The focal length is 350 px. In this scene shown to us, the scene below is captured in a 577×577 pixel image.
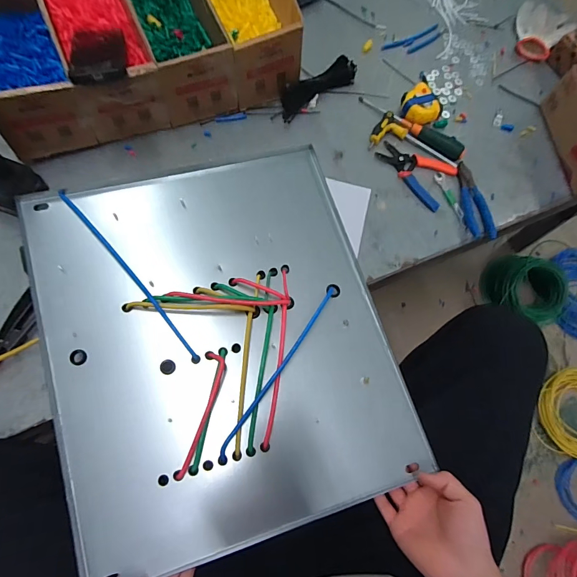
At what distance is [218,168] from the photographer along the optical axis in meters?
0.56

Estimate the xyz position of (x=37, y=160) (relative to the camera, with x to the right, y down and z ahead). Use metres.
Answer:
(-0.436, -0.213, 0.651)

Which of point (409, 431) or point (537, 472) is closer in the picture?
point (409, 431)

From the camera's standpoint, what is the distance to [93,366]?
0.43 meters

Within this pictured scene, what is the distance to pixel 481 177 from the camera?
743mm

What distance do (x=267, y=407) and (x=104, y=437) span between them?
20.1cm

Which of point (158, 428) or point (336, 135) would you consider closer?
point (158, 428)

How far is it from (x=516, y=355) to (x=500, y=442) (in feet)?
0.41

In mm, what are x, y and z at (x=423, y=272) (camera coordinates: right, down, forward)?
(411, -35, 1106)

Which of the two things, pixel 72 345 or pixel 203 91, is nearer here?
pixel 72 345

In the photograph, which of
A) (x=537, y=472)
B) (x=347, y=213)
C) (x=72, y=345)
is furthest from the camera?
(x=537, y=472)

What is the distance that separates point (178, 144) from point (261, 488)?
593 millimetres

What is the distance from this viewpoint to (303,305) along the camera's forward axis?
500mm

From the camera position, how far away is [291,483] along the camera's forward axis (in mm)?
412

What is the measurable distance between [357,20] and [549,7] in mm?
461

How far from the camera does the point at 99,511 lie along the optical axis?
1.221 ft

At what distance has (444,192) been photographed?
2.296 ft

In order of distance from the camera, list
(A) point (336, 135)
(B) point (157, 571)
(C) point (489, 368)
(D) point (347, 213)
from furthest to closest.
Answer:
(A) point (336, 135), (D) point (347, 213), (C) point (489, 368), (B) point (157, 571)

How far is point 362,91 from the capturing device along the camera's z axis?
0.78 meters

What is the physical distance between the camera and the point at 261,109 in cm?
73.8

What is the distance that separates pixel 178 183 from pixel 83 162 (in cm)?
24.4

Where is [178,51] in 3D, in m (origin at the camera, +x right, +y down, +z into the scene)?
(-0.202, -0.420, 0.716)

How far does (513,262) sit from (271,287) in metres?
0.98
